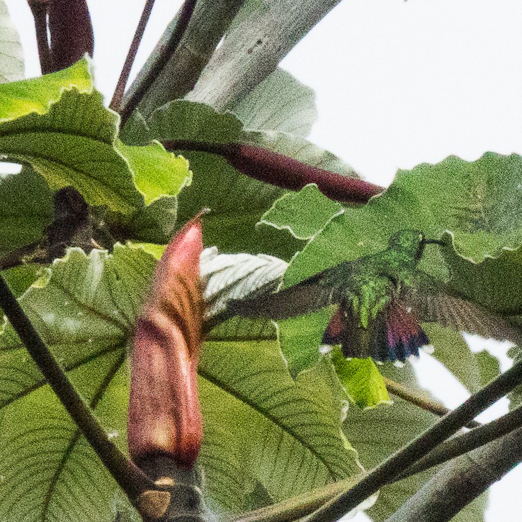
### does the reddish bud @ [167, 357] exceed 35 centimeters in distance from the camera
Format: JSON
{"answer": true}

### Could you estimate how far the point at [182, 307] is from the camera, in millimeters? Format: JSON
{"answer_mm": 621}

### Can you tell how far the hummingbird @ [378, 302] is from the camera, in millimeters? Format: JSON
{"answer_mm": 597}

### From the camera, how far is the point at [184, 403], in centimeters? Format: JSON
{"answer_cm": 59.4}

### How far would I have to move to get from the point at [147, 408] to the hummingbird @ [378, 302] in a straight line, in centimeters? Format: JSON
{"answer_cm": 10.5}

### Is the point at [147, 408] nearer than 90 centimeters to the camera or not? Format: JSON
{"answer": true}

